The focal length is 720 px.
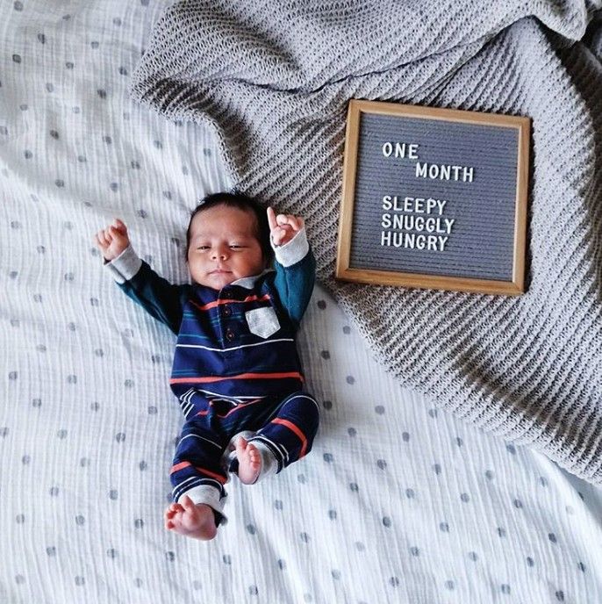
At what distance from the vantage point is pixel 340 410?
3.65ft

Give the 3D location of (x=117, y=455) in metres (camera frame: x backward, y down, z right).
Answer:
(-1.05, 0.22, -0.27)

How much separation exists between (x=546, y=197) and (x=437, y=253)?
196 mm

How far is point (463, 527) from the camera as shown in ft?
3.48

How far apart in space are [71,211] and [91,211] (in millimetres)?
31

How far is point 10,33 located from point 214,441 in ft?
2.49

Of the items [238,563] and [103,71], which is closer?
[238,563]

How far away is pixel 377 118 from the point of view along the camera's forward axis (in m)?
1.20

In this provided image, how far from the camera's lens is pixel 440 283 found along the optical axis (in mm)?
1164

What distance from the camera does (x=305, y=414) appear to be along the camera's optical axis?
3.40 ft

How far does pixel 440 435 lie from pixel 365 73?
60 cm

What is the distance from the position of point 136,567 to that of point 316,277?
20.1 inches

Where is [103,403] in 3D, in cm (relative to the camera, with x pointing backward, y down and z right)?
(-107, 15, -29)

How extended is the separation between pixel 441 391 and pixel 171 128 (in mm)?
617

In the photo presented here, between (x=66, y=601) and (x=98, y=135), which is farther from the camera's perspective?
(x=98, y=135)

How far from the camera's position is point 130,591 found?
1002 millimetres

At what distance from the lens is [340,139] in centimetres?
121

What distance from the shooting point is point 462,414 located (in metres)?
1.10

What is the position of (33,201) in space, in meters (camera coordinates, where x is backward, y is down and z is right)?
(-1.15, -0.16, -0.43)

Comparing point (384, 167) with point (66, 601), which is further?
point (384, 167)

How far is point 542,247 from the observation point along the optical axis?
3.79ft
